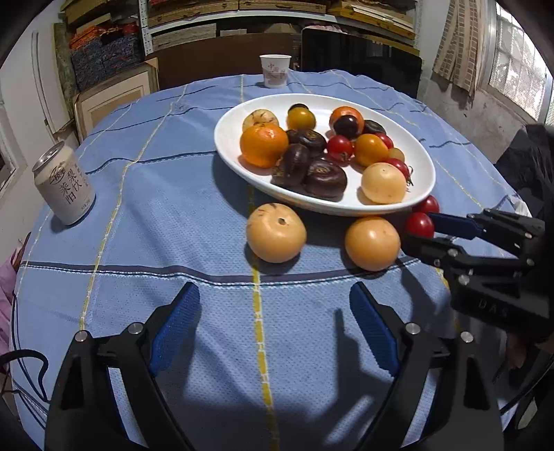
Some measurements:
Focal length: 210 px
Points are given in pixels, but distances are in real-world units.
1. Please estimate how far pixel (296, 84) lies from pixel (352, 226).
approximately 18.7 inches
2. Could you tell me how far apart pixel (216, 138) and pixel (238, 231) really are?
approximately 3.8 inches
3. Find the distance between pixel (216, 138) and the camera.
approximately 7.5 inches
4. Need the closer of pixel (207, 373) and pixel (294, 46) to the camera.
pixel (207, 373)
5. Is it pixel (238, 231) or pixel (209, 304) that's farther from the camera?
pixel (238, 231)
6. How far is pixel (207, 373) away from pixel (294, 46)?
approximately 57.7 inches
